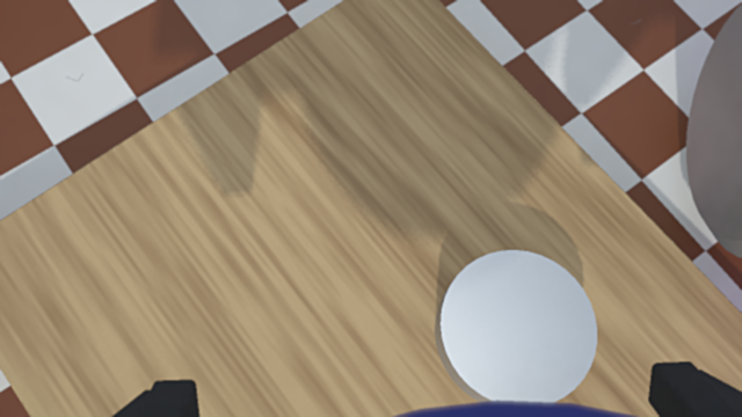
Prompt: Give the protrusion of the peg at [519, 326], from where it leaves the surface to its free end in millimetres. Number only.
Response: 9

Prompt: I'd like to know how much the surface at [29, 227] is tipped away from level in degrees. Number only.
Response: 0

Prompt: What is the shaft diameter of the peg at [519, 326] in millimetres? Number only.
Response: 34

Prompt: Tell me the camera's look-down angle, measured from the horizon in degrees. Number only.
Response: 70

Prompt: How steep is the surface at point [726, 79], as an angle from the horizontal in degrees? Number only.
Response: 90

